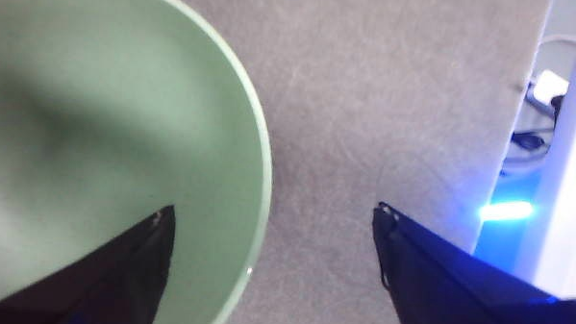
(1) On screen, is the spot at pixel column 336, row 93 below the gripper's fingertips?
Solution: No.
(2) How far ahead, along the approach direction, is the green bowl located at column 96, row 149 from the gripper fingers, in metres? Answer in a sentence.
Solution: The green bowl located at column 96, row 149 lies ahead of the gripper tips, along the gripper axis, by 0.105m.
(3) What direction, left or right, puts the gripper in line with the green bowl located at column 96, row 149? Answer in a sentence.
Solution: To reach the green bowl located at column 96, row 149, the hand has to go left.
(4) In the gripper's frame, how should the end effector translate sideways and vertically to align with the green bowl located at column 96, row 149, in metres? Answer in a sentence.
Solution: The sideways and vertical offset from the gripper's axis to the green bowl located at column 96, row 149 is 0.097m left and 0.021m down.
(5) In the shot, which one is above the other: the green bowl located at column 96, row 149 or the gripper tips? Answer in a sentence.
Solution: In the shot, the green bowl located at column 96, row 149 is above the gripper tips.
